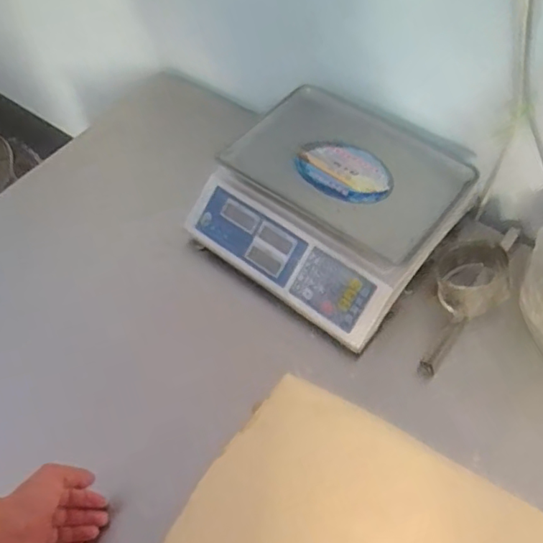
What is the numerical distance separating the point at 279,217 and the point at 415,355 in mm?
284

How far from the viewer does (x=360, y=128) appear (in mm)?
886

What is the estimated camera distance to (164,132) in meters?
1.062

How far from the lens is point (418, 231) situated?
78.3 centimetres

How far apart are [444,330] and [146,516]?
48.8 centimetres

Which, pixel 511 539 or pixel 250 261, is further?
pixel 250 261

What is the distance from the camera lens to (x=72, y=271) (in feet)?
3.289

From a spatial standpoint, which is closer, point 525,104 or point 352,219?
point 525,104

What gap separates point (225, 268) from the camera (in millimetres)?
915

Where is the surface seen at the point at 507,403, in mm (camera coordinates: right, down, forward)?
(354, 197, 847)

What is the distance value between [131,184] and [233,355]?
1.220 ft

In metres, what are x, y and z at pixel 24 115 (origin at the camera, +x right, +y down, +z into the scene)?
(-0.971, -0.617, 2.233)

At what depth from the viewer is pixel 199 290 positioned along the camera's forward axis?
94.9 cm

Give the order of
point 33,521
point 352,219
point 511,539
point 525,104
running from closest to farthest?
point 33,521, point 511,539, point 525,104, point 352,219

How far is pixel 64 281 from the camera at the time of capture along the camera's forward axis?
3.289 ft

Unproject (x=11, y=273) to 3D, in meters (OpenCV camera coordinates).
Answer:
(-0.452, 0.002, 0.999)

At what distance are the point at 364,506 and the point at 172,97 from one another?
0.810 meters

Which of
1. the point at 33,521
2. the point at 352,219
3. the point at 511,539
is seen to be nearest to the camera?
the point at 33,521

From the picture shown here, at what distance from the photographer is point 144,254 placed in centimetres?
99.1

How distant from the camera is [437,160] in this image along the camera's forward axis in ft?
2.772

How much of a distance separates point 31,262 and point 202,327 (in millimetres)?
334

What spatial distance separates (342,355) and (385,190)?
0.834ft

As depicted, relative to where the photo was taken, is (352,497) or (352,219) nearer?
(352,497)
